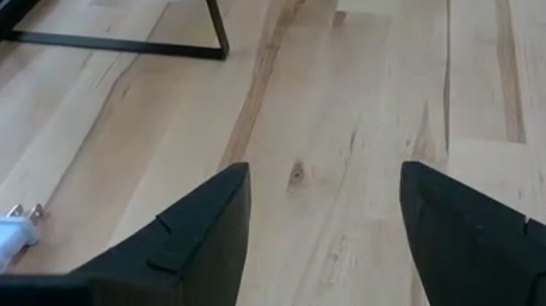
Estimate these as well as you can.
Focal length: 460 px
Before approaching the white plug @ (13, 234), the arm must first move 0.153 meters left and 0.091 meters down.
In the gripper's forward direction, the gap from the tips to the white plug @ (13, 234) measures 0.099 meters.
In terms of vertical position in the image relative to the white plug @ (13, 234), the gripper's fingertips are further up.
